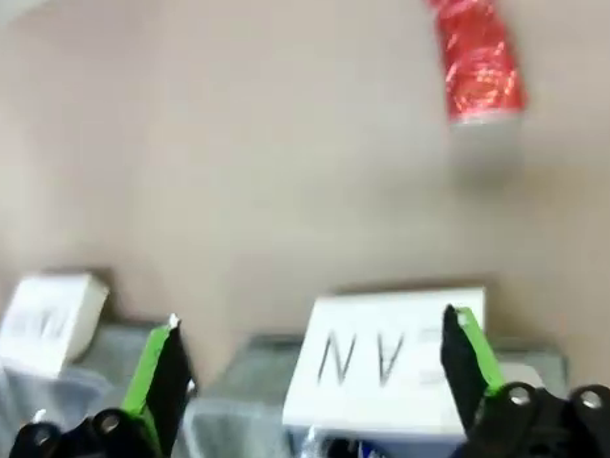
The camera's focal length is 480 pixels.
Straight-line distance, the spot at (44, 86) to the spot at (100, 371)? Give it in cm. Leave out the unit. 26.0
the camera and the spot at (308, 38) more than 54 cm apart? no
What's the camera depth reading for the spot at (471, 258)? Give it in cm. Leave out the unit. 29.0
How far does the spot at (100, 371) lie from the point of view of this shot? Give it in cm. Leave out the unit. 37.1
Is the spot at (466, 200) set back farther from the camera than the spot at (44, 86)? no
